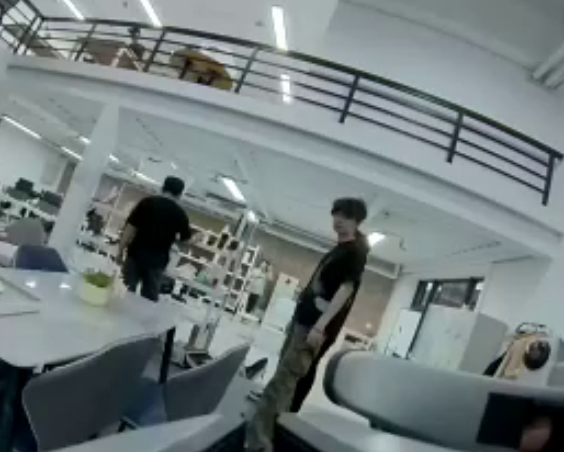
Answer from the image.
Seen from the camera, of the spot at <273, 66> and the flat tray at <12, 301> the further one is the spot at <273, 66>.
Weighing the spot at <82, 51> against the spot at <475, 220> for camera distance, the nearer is the spot at <475, 220>.
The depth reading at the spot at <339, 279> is 2.19 m.
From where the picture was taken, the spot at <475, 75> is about 3.78 m away.
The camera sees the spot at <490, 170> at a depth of 3.48 m.
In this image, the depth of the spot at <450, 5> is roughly 3.54 m.
